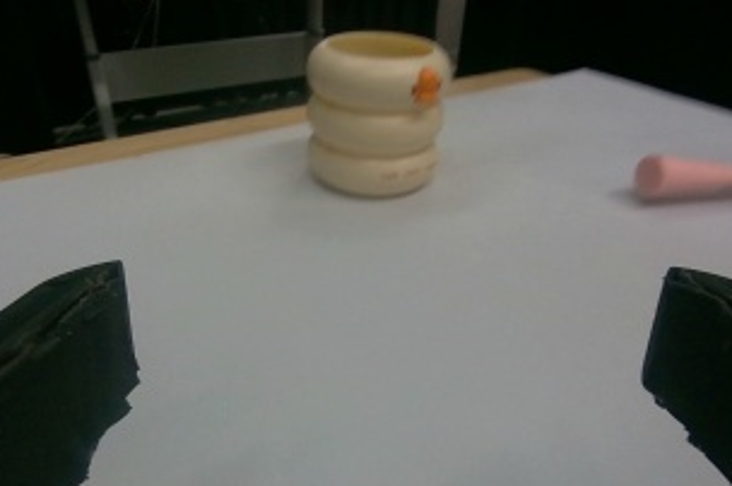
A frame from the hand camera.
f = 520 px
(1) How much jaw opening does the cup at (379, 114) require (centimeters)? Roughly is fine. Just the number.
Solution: 10
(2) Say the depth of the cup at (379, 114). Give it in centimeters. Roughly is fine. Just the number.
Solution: 35
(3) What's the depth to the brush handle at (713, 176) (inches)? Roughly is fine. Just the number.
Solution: 15
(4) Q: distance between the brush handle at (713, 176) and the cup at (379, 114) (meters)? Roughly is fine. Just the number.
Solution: 0.26
